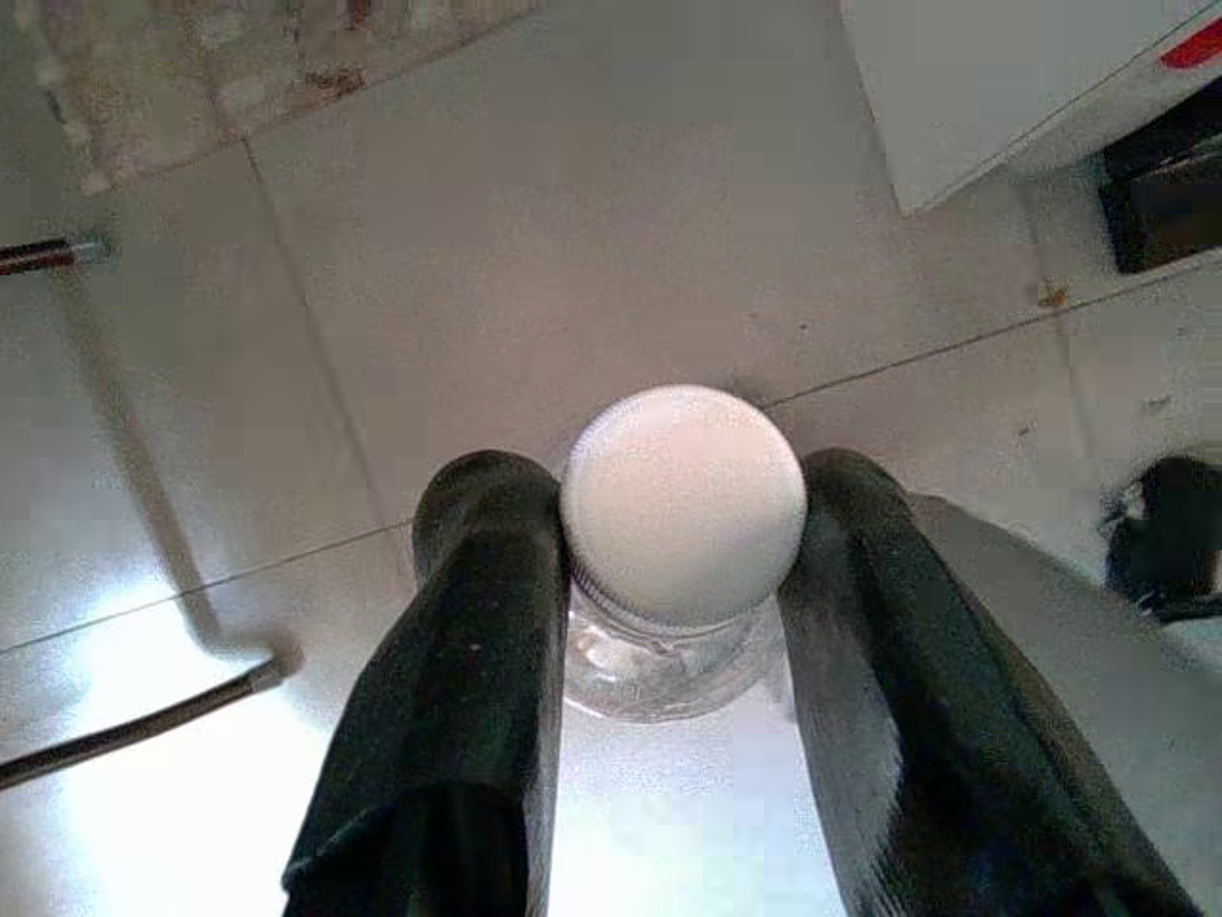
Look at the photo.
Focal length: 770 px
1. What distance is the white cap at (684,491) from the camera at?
In camera coordinates, the white cap at (684,491) has a depth of 3.4 inches.
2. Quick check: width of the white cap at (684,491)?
A grasp on the white cap at (684,491) requires a jaw opening of about 1.1 inches.
